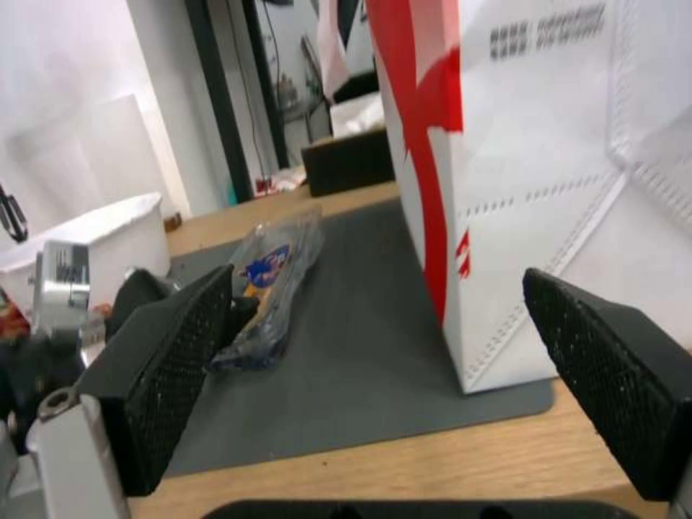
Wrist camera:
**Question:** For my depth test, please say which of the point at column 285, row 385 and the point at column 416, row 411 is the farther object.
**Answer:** the point at column 285, row 385

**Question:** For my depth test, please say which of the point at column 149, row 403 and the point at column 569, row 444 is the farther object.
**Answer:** the point at column 569, row 444

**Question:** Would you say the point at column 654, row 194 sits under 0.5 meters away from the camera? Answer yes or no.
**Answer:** yes

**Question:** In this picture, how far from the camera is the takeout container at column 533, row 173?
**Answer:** 0.188 meters

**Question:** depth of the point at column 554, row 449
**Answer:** 0.189 meters

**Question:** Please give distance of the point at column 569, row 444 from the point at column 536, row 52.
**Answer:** 0.154 meters

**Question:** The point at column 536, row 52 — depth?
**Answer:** 0.172 meters

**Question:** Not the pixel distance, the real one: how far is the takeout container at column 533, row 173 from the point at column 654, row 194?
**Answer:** 0.068 meters

